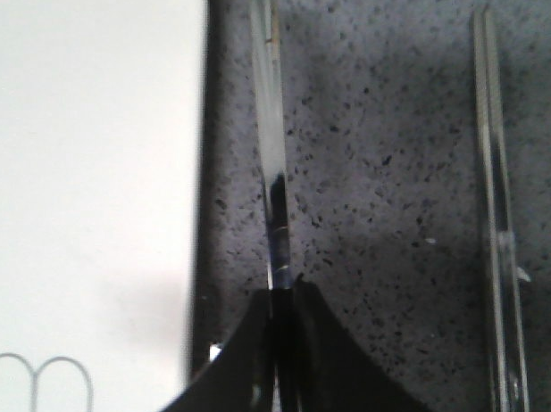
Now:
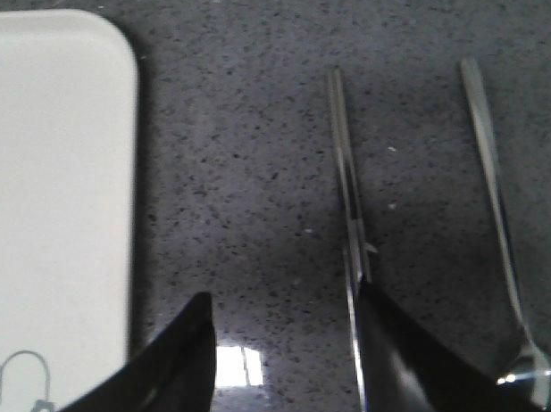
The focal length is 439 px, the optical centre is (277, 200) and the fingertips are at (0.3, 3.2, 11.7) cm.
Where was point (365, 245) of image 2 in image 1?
[514, 269]
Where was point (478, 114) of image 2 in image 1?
out of view
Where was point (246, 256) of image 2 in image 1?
[343, 267]
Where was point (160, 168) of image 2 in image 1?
[233, 138]
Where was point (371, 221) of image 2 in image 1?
[525, 236]
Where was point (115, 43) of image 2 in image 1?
out of view
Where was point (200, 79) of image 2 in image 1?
[290, 18]
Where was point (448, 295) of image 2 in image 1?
out of view
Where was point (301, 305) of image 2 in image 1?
[416, 341]
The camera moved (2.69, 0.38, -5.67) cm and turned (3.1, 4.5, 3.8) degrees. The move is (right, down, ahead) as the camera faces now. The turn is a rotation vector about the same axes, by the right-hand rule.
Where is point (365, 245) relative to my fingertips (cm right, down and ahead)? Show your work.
Match in image 1: (514, 269)
Lens distortion: small
With the camera's turn undone = (514, 269) rotated by (-3.1, -4.5, -3.8) degrees = (478, 276)
Parallax in x = 478 - 365 = 113 px
Pixels from centre = 478 - 277 = 201 px
Depth = (focal length * move right - pixels from centre * move ahead) / parallax = (439 * 2.69 - 201 * (-5.67)) / 113 = (1180.91 - (-1139.67)) / 113 = 2320.58 / 113 = 20.5 cm
Right of the camera = (x - centre x) * depth / focal length = (365 - 277) * 20.5 / 439 = 4.1 cm
Down from the camera = (y - centre y) * depth / focal length = (245 - 200) * 20.5 / 439 = 2.1 cm
Offset = (right, down, depth) - fingertips = (4.1, 2.1, 20.5) - (0.3, 3.2, 11.7) = (3.8, -1.1, 8.8) cm
If I closed now, would that point be between the fingertips? no
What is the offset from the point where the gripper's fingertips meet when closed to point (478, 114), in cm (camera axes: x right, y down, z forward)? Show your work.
Match in image 1: out of view, so can't triangulate
Estimated depth ≈ 21.2 cm
Right of the camera = (x - centre x) * depth / focal length = (478 - 277) * 21.2 / 439 = 9.7 cm
Down from the camera = (y - centre y) * depth / focal length = (114 - 200) * 21.2 / 439 = -4.2 cm
Offset = (right, down, depth) - fingertips = (9.7, -4.2, 21.2) - (0.3, 3.2, 11.7) = (9.4, -7.4, 9.5) cm
If I closed now, would that point be between the fingertips? no
